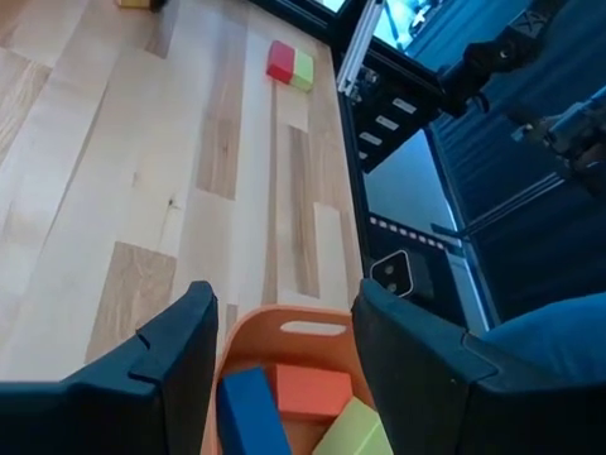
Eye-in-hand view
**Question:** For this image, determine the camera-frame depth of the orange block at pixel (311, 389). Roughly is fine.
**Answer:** ~27 cm

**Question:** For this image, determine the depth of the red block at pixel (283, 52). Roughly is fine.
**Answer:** ~52 cm

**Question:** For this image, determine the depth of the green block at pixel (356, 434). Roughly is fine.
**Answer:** ~25 cm

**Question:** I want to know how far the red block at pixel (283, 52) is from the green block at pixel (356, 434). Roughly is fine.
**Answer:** ~45 cm

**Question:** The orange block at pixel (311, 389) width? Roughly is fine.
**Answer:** ~3 cm

